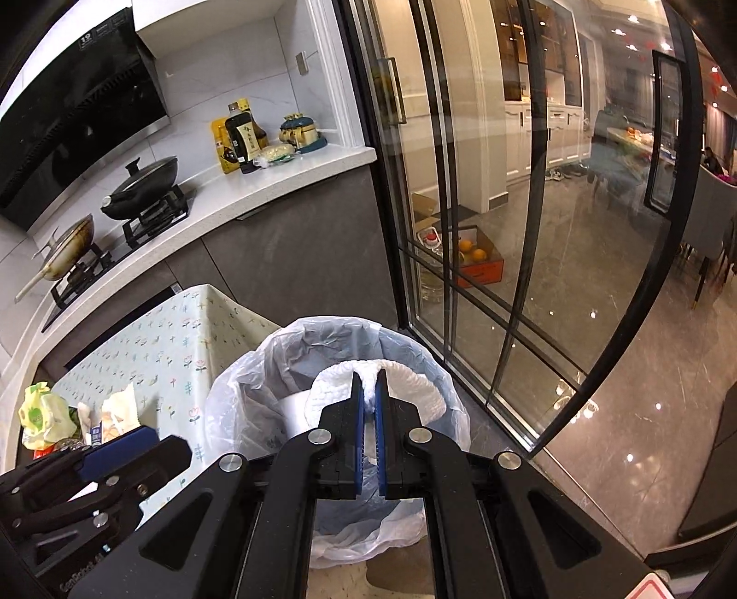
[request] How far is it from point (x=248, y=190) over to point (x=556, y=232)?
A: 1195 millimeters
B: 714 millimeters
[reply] B
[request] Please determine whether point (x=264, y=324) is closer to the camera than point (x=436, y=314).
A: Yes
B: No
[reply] A
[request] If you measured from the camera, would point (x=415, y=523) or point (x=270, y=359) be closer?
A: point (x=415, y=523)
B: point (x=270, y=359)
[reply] A
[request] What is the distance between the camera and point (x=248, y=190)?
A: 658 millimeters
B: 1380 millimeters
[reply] A
